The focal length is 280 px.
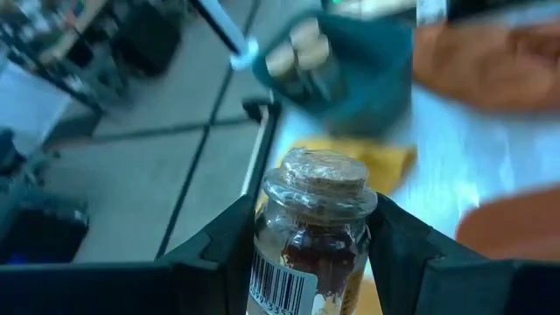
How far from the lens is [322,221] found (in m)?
0.085

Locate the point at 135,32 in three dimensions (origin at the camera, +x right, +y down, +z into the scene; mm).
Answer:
(-1584, -1376, 3036)

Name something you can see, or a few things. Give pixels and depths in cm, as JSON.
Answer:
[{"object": "spice jar", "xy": [312, 229], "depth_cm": 8.5}]

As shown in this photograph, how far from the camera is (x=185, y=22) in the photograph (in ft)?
12.308

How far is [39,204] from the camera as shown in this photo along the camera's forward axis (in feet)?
7.984

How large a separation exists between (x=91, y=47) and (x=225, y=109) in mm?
1875

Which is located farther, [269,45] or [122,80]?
[122,80]

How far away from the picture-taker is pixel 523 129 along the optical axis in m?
0.380

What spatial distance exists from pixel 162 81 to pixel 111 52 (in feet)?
2.075

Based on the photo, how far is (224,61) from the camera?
2766mm

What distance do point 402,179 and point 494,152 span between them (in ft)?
0.406

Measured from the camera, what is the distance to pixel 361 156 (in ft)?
1.406

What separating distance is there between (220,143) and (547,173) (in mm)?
1959

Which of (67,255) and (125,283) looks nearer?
(125,283)

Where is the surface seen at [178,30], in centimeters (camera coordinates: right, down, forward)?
(-137.4, -173.6, 376.2)

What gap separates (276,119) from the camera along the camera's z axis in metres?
0.627

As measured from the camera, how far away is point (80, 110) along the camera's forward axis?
13.104 ft

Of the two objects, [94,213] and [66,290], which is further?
[94,213]
